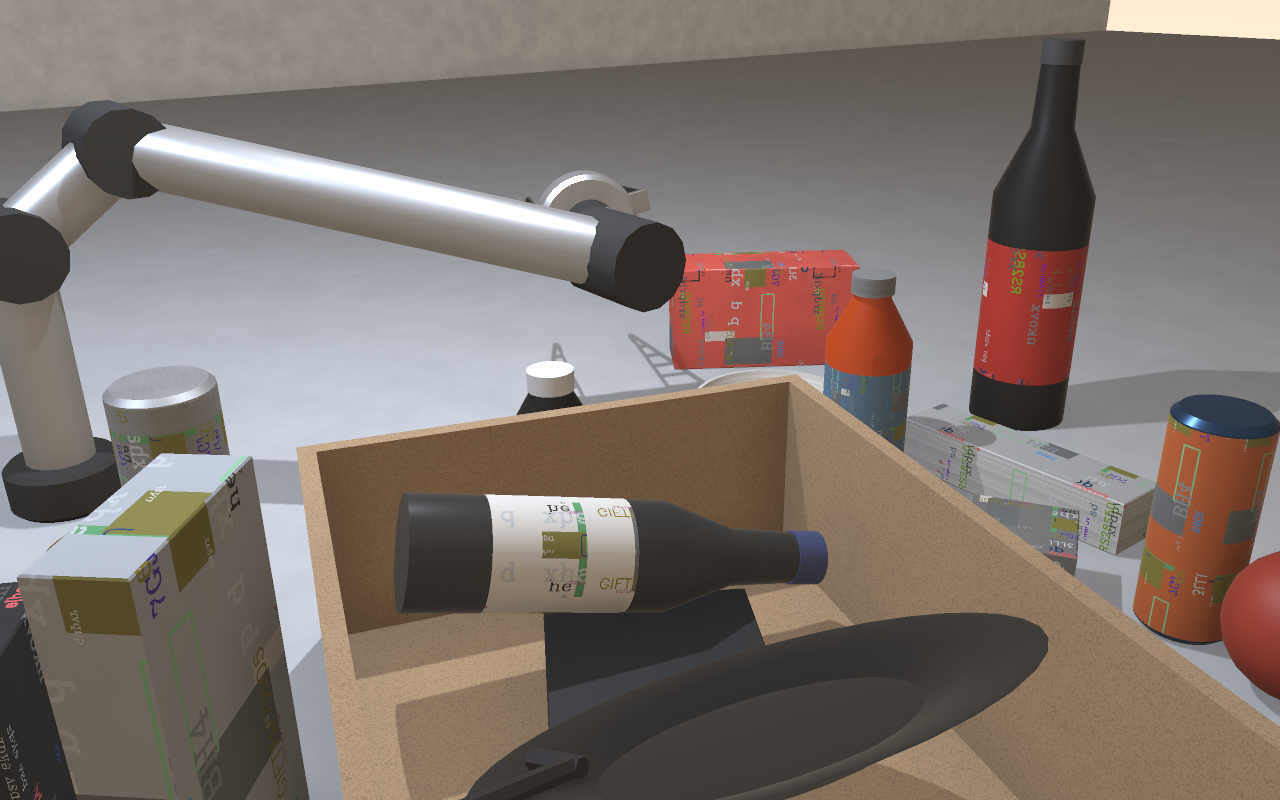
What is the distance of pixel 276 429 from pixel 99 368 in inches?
10.50

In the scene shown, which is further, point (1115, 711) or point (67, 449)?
point (67, 449)

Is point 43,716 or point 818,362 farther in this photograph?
point 818,362

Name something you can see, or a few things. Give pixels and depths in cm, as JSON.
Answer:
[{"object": "can", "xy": [1203, 513], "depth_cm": 57.2}, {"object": "plate", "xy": [789, 711], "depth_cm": 44.0}]

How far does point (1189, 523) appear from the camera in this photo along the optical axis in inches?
22.74

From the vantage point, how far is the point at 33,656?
0.451 m

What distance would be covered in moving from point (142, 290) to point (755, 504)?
92.3 cm

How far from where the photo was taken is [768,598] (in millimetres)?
648

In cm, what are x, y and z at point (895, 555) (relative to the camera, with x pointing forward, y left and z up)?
(56.6, -13.5, -8.2)

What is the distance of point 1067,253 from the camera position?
821mm

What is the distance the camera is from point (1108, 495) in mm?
690

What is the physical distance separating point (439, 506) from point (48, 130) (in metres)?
2.491

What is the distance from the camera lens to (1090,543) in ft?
2.315

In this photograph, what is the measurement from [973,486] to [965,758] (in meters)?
0.290

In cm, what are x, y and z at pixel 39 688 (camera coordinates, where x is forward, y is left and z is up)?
(45.4, 25.4, -12.2)

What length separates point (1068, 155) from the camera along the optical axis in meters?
0.806

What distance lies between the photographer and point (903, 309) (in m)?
1.178

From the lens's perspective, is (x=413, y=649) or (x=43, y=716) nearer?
(x=43, y=716)
